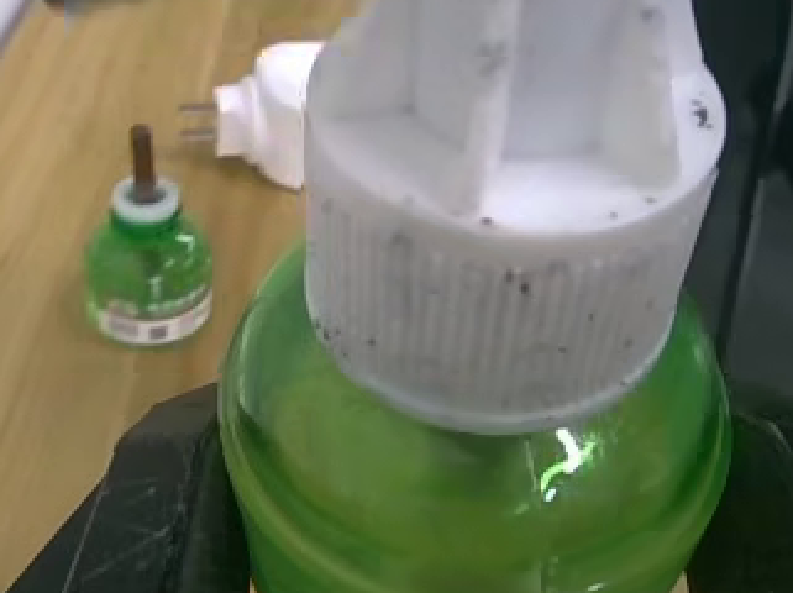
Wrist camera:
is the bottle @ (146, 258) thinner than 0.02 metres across nope
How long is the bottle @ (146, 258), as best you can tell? approximately 0.077 metres
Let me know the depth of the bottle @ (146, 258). approximately 0.332 metres
